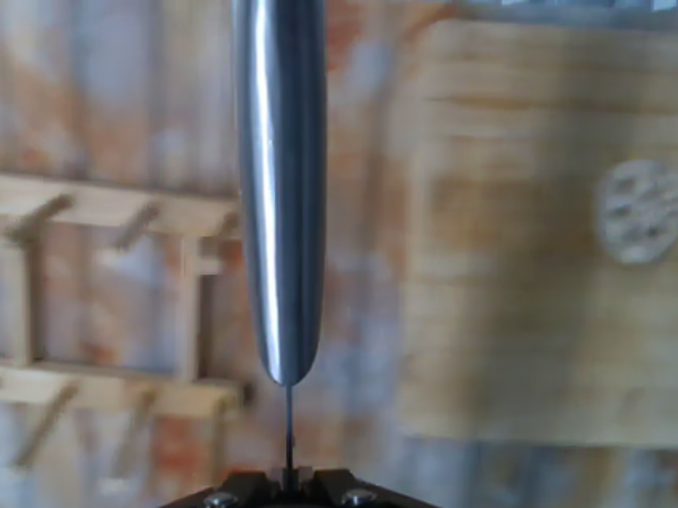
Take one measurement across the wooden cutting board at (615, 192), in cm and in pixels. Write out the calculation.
Physical size: about 23.3 cm
Opposite edges: (603, 442), (624, 32)
Size in the image = sqrt((624 - 603)^2 + (442 - 32)^2) = 411 px
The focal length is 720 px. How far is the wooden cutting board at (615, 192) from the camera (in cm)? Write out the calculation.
Depth = focal length * physical size / size in the image = 720 * 23.3 / 411 = 40.8 cm
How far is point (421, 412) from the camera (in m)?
0.426
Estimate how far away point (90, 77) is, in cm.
38.1
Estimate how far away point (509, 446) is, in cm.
45.4
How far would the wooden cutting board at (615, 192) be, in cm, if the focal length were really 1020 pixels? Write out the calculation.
Depth = focal length * physical size / size in the image = 1020 * 23.3 / 411 = 57.8 cm
